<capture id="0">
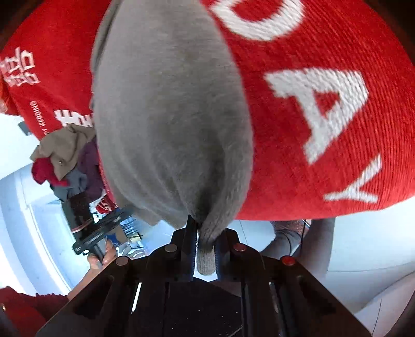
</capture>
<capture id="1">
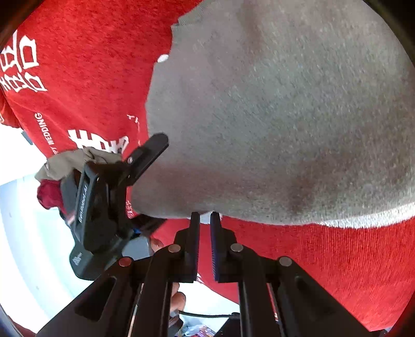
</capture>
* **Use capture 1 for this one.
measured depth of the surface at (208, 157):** 0.142 m.
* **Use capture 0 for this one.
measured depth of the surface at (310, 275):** 0.052 m.
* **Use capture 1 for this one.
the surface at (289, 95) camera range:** 0.086 m.
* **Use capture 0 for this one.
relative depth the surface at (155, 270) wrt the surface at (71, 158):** -0.695 m.
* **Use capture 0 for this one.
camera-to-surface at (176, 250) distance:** 0.078 m.
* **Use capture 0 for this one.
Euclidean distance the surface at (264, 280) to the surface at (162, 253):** 0.052 m.
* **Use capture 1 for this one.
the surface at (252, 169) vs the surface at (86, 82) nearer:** The surface at (252, 169).
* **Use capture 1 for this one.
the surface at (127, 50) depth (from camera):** 0.190 m.
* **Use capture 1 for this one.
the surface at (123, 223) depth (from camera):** 0.133 m.
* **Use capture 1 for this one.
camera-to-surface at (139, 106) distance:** 0.384 m.
